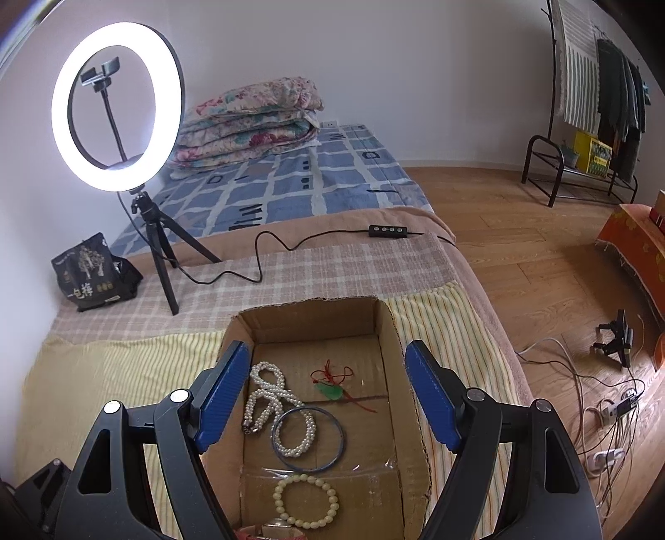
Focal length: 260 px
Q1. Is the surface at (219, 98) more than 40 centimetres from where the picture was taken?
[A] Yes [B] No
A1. [A]

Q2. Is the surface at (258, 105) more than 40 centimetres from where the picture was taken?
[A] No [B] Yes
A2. [B]

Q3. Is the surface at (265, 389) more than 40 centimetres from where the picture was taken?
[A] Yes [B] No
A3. [B]

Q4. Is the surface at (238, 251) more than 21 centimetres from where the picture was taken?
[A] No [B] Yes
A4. [B]

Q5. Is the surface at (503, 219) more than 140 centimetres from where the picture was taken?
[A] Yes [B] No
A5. [B]

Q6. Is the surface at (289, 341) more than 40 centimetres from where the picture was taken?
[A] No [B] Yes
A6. [A]

